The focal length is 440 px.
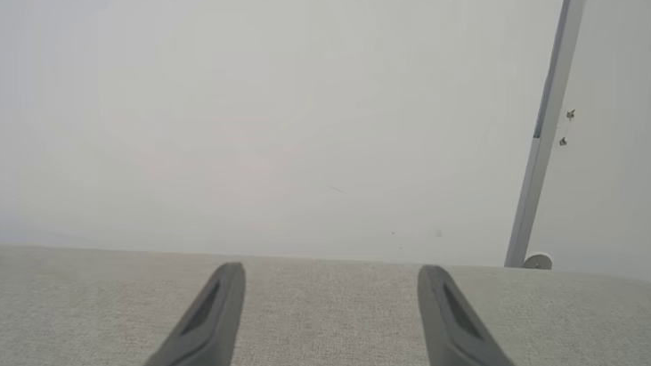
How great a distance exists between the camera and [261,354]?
12.01 inches

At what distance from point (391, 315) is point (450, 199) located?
0.931ft

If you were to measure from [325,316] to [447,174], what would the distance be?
31.0cm

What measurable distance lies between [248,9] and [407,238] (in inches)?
14.25

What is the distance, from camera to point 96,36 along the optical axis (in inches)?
21.45

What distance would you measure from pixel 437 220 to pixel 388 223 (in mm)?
67

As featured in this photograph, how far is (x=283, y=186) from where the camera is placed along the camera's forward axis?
60.2cm

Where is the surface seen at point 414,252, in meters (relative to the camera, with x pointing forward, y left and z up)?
(0.626, -0.127, -0.100)

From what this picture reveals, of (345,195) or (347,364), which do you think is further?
(345,195)

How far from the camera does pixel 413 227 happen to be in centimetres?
61.3

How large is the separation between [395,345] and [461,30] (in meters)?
0.381

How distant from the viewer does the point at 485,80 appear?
1.791 feet

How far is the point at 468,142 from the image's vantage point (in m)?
0.571

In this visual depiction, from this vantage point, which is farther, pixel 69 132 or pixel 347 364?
pixel 69 132

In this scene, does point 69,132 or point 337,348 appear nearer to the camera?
point 337,348

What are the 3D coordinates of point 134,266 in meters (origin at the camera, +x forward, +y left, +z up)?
(0.429, 0.187, -0.083)

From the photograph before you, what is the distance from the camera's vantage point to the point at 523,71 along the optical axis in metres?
0.540

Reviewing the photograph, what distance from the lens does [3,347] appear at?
1.007 feet

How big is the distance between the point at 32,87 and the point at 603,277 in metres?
0.709

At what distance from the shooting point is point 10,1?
1.744 ft

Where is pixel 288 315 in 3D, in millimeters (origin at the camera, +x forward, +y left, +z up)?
(350, 29, -107)
